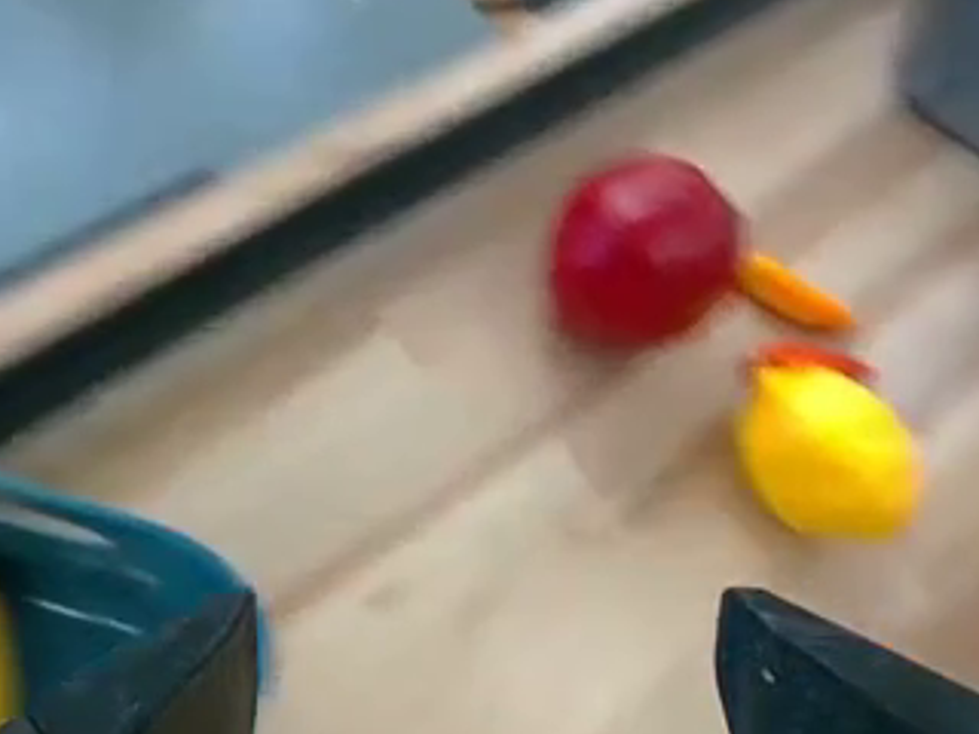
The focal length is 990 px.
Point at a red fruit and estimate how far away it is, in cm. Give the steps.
Location: (647, 249)
Edges: (643, 154), (643, 350)
Apparent size = 350 - 154 = 196 px
Actual size ≈ 6.6 cm
Distance = focal length × actual size / apparent size = 990 × 6.6 / 196 = 33.3 cm
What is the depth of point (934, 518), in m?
0.390
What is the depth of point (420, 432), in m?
0.346
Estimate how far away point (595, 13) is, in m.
0.396
